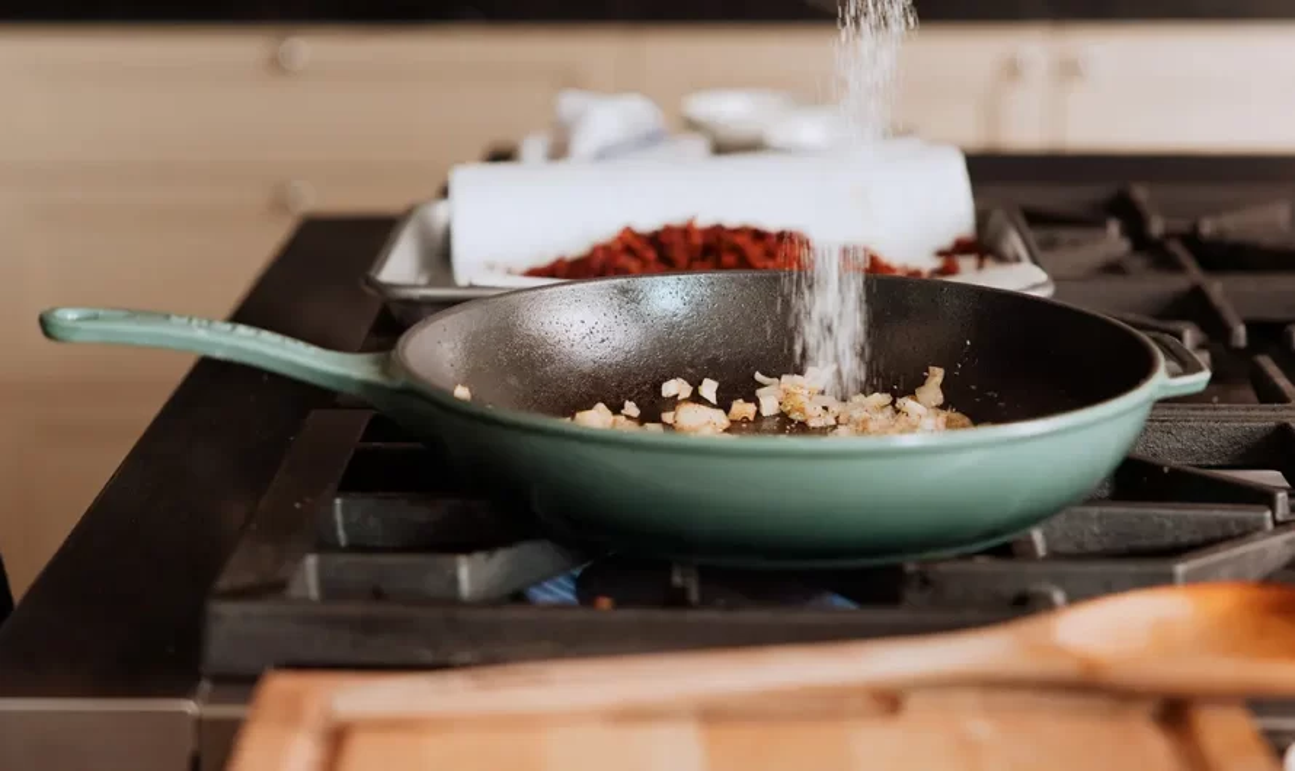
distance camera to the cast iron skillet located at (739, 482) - 783 mm.
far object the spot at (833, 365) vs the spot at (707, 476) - The spot at (833, 365).
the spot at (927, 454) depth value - 781 mm.
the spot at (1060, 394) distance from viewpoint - 928 mm.
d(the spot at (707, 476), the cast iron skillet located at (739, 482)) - 11 mm.
